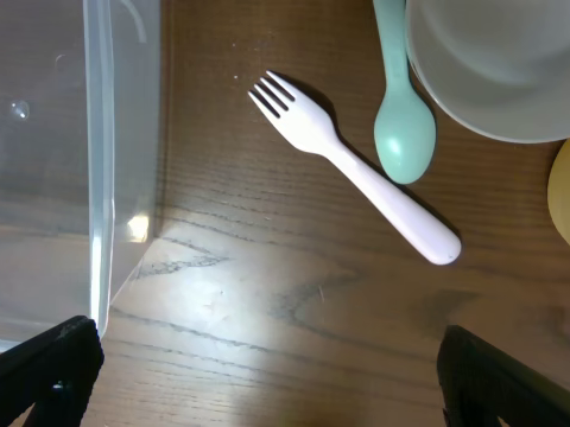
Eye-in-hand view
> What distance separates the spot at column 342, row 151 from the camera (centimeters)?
About 22.6 centimeters.
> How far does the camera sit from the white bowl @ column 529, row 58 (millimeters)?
About 214 millimeters.
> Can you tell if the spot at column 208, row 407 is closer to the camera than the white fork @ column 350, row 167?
No.
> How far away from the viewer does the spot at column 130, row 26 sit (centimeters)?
About 21.1 centimeters.
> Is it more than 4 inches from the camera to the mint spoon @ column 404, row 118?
Yes.
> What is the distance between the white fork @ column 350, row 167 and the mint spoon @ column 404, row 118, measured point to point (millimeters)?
About 40 millimeters.
